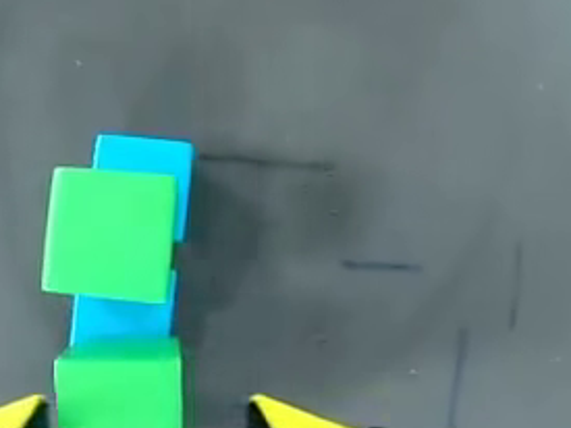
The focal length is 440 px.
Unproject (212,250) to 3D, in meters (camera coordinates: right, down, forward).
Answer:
(-0.026, 0.013, 0.156)

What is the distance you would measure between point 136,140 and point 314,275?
81 millimetres

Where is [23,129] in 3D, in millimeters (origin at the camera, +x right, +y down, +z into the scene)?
(-97, -34, 144)

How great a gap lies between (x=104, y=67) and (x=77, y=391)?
4.82 inches

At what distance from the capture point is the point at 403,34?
188 mm

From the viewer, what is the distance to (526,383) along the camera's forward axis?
185 millimetres

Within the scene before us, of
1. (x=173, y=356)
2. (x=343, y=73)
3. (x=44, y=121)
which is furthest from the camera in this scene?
(x=343, y=73)

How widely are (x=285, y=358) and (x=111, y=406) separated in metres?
0.08

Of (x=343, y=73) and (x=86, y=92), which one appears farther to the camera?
(x=343, y=73)

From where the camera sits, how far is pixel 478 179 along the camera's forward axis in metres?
0.19

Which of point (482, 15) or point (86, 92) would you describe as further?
point (482, 15)

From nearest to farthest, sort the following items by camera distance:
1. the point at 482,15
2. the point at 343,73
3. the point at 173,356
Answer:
the point at 173,356 → the point at 343,73 → the point at 482,15

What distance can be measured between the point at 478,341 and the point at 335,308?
7.4 cm

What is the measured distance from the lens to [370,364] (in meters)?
0.17

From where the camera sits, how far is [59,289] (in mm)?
89

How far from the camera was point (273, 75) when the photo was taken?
17.0 cm

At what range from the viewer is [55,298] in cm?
14.0

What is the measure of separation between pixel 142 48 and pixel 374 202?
0.11 meters

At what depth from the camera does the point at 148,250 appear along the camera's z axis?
0.10 metres

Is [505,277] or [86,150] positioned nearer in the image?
[86,150]

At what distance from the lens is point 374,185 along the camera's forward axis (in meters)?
0.17

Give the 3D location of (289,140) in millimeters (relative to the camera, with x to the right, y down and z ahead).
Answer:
(2, -28, 168)

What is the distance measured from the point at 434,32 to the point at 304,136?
0.09 metres
